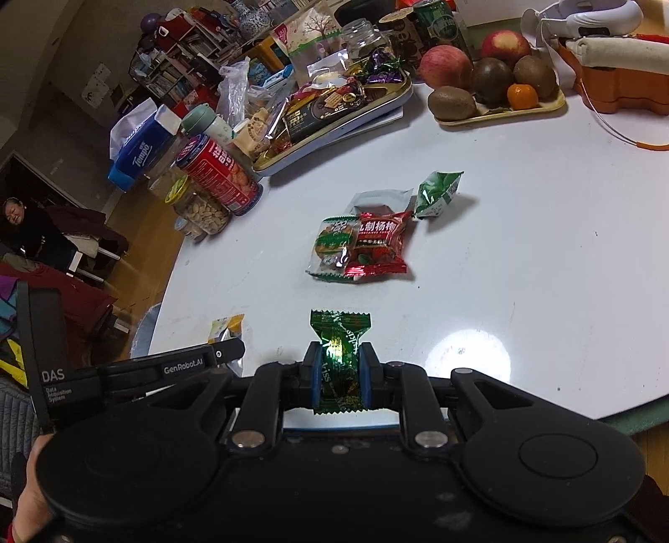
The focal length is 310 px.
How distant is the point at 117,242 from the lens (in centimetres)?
210.5

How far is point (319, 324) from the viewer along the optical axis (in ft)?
0.47

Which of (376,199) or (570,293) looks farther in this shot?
(376,199)

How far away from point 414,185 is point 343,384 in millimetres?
290

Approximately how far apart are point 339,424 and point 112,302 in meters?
1.54

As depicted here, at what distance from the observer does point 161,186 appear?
0.53 m

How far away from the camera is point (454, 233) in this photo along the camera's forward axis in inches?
11.67

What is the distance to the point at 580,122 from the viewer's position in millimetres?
263

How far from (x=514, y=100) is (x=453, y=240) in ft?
0.69

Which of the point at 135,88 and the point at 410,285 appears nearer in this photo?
the point at 410,285

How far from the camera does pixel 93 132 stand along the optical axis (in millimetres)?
2774

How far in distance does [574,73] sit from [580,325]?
0.33 meters

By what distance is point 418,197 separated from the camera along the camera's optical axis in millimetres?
311

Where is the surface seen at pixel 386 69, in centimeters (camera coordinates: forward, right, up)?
(43.0, 7.3, 33.3)

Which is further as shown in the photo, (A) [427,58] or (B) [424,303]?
(A) [427,58]

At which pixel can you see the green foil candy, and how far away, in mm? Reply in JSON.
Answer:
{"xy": [339, 359], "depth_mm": 129}

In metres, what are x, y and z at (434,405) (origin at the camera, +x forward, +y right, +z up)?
(0.070, 0.023, -0.033)

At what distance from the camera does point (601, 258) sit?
0.655 feet
